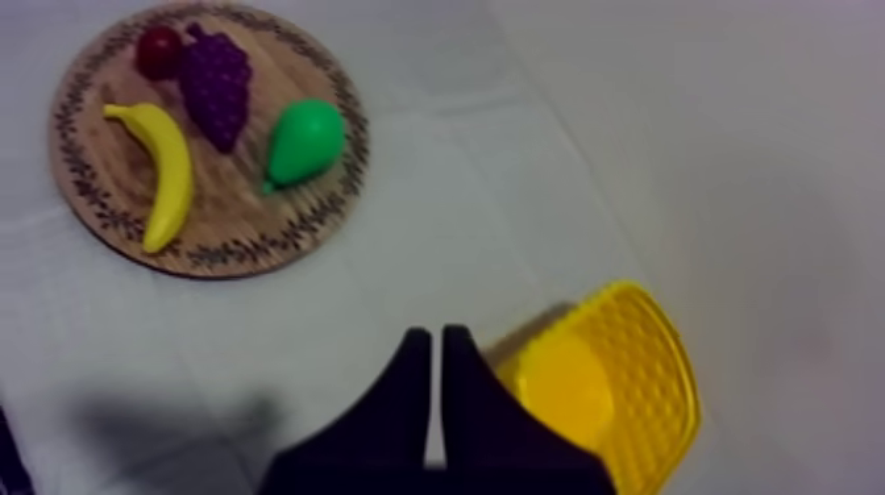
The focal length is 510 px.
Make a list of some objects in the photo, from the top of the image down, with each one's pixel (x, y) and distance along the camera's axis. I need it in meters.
- red toy cherry: [158, 50], 0.360 m
- purple toy grapes: [215, 74], 0.377 m
- yellow toy banana: [152, 125], 0.343 m
- green toy pear: [308, 136], 0.386 m
- round wooden plate: [107, 179], 0.331 m
- yellow plastic basket: [613, 377], 0.501 m

